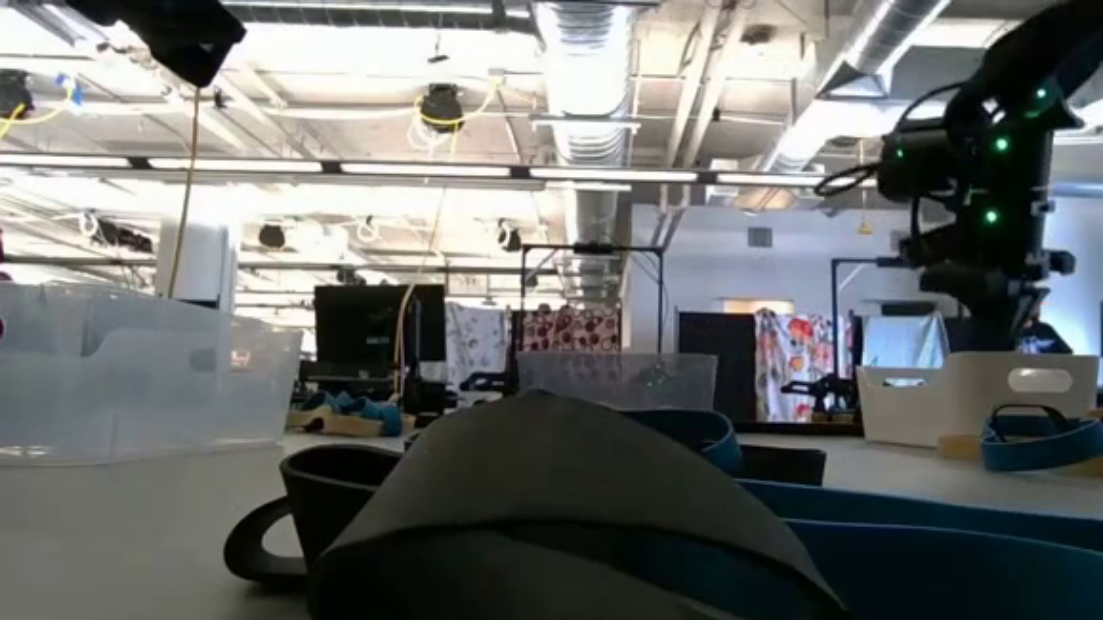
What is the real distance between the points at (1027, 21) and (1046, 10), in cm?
1.4
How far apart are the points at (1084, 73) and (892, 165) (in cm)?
15.4
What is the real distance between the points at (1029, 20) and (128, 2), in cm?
63.8
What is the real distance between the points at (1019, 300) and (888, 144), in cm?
18.3
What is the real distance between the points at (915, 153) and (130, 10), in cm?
59.3
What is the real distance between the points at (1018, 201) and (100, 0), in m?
0.658
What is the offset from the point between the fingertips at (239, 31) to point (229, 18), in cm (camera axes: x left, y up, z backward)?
0.3, 0.6, 0.5
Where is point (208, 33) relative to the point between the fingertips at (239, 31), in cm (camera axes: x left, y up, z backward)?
1.7, -0.3, 0.3
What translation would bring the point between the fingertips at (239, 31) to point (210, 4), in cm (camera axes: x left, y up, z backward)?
1.3, 1.2, 0.8
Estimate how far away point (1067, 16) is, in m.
0.484
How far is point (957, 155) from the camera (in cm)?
54.5
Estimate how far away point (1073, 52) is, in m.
0.479
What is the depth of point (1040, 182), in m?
0.510
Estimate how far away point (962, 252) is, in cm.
54.9
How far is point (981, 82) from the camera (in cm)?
51.2
